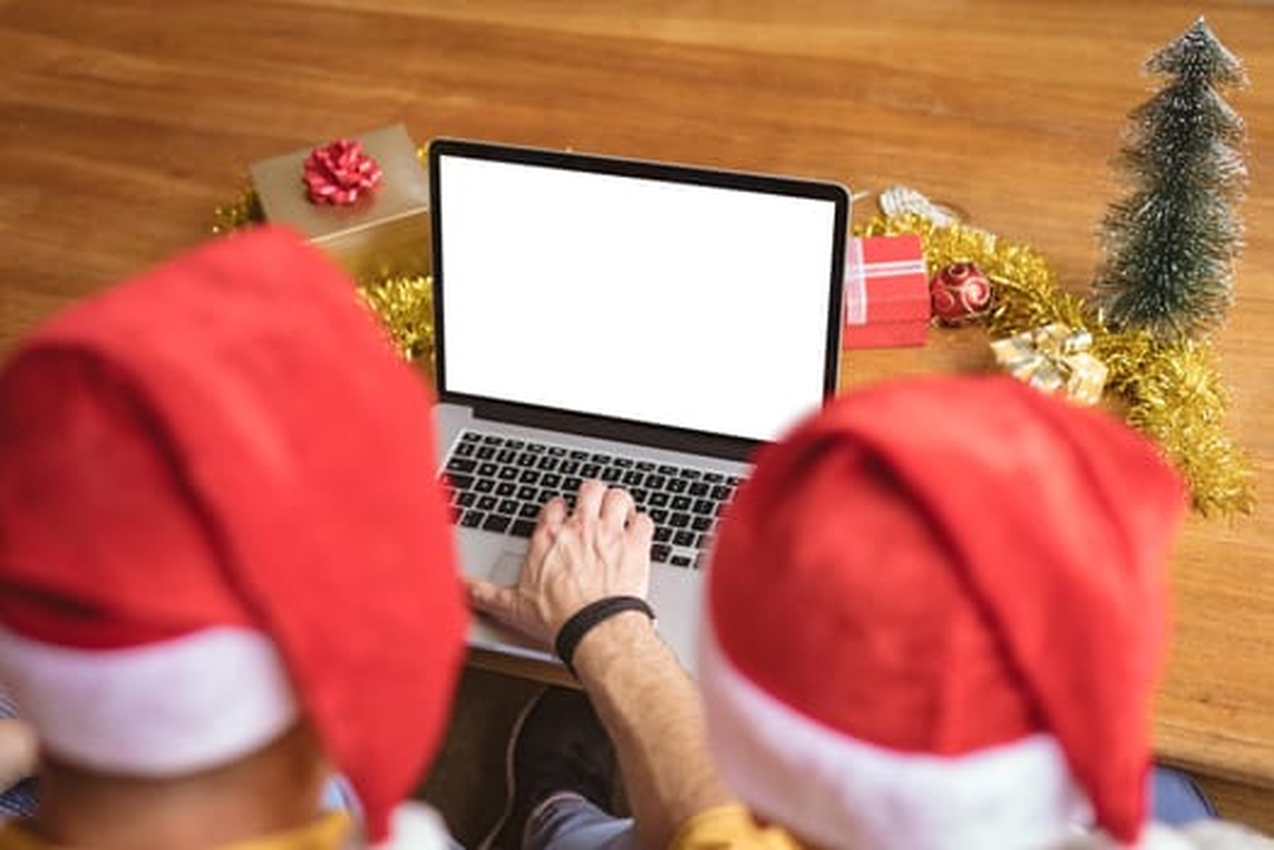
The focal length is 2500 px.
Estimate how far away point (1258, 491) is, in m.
2.06
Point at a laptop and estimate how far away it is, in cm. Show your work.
Position in the image: (620, 343)
Edge pixels: (474, 644), (707, 168)
Span in pixels = √((707 - 474)² + (644 - 168)²) = 530 px
Physical span ≈ 44.8 cm
Depth = focal length × physical span / span in pixels = 2500 × 44.8 / 530 = 211.3 cm
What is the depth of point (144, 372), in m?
1.39
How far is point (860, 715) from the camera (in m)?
1.43
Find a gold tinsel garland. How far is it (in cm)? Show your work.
Position in the image: (1129, 355)
Edge pixels: (906, 214), (1250, 472)
Span in pixels = √((1250 - 906)² + (472 - 214)²) = 430 px
Physical span ≈ 36.6 cm
Depth = focal length × physical span / span in pixels = 2500 × 36.6 / 430 = 212.8 cm
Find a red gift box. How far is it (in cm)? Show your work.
Position in the image: (884, 292)
Edge pixels: (882, 346), (889, 236)
Span in pixels = √((889 - 882)² + (346 - 236)²) = 110 px
Physical span ≈ 9.7 cm
Depth = focal length × physical span / span in pixels = 2500 × 9.7 / 110 = 220.5 cm
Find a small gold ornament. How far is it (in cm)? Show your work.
Position in the image: (1054, 363)
Edge pixels: (993, 341), (1105, 380)
Span in pixels = √((1105 - 993)² + (380 - 341)²) = 119 px
Physical span ≈ 10.1 cm
Depth = focal length × physical span / span in pixels = 2500 × 10.1 / 119 = 212.2 cm
